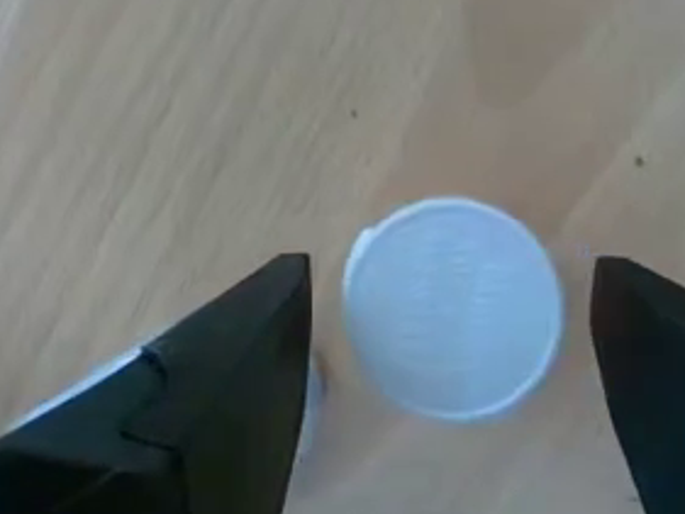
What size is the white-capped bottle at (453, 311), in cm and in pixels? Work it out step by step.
Real span ≈ 2.6 cm
Opposite edges: (453, 198), (453, 422)
Apparent span = 422 - 198 = 224 px
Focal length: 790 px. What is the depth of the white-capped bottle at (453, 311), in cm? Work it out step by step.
Depth = focal length × real span / apparent span = 790 × 2.6 / 224 = 9.2 cm
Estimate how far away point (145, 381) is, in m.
0.068
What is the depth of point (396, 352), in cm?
9.1
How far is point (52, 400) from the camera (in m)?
0.163
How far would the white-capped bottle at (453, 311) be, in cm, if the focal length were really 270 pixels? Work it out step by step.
Depth = focal length × real span / apparent span = 270 × 2.6 / 224 = 3.1 cm
